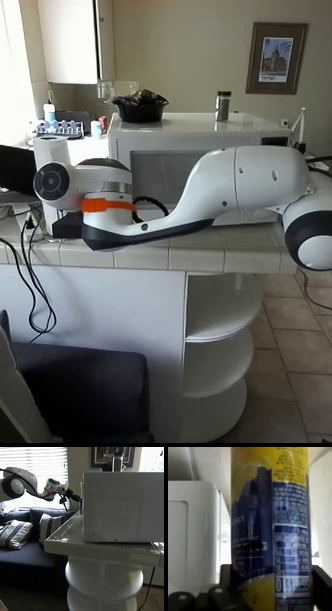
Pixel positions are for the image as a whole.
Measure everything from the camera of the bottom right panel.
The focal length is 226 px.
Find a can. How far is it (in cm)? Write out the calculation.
Location: (269, 530)
Endpoints: (231, 536), (310, 532)
Apparent span = √((310 − 231)² + (536 − 532)²) = 79 px
Real span ≈ 5.1 cm
Distance from the camera = focal length × real span ÷ apparent span = 226 × 5.1 ÷ 79 = 14.6 cm
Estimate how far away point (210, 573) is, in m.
0.195
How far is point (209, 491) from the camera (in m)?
0.204
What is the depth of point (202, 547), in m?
0.196
